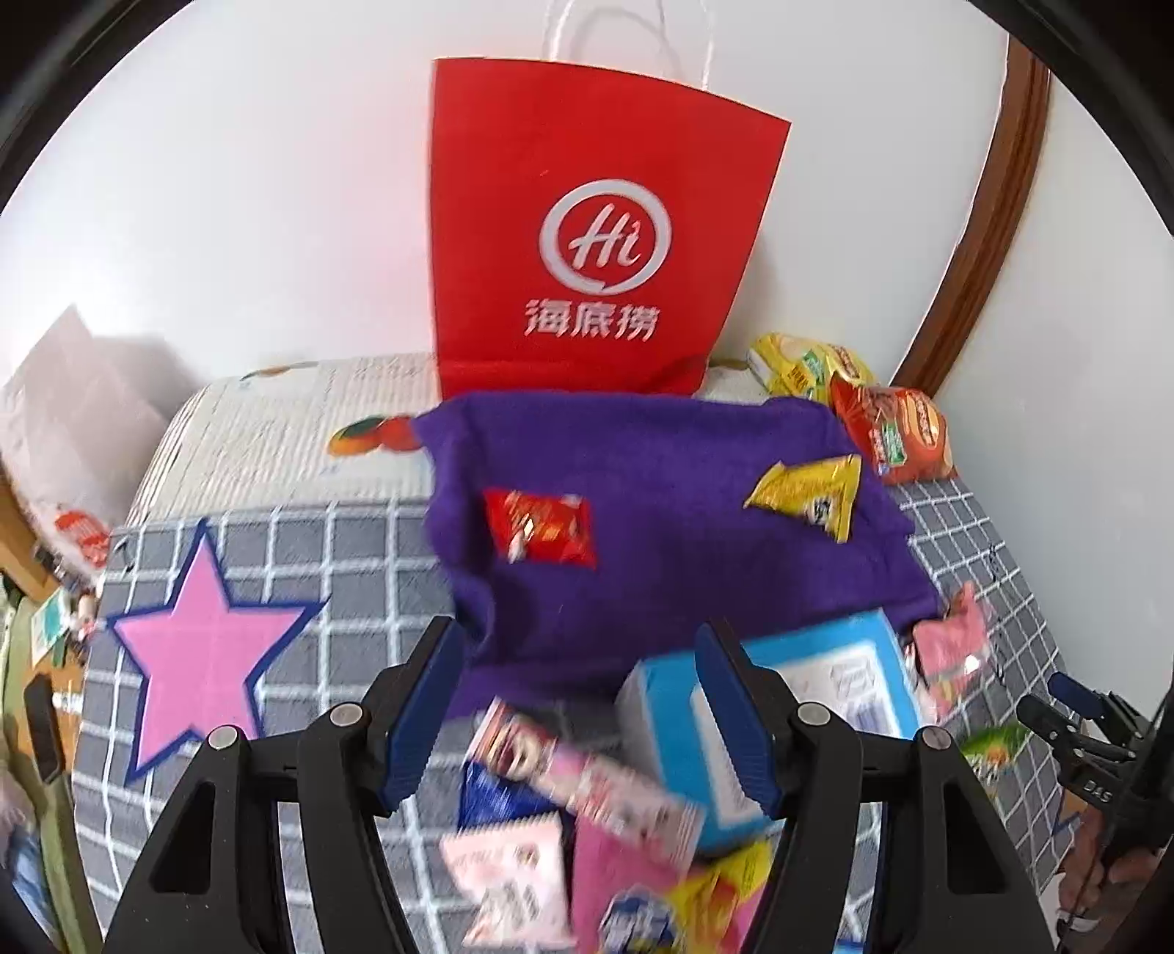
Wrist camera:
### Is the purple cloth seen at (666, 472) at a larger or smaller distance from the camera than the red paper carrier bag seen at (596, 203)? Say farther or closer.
farther

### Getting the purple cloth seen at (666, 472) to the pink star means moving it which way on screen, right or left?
left

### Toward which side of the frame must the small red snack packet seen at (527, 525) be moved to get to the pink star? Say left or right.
left

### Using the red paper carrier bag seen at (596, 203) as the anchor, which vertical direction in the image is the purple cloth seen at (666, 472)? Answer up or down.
down

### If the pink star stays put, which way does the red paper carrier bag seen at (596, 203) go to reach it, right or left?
left

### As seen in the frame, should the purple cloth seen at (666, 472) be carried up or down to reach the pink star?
down

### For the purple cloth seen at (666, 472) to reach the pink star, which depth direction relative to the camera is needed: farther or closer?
closer

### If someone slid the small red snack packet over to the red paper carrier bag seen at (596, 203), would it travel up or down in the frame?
up

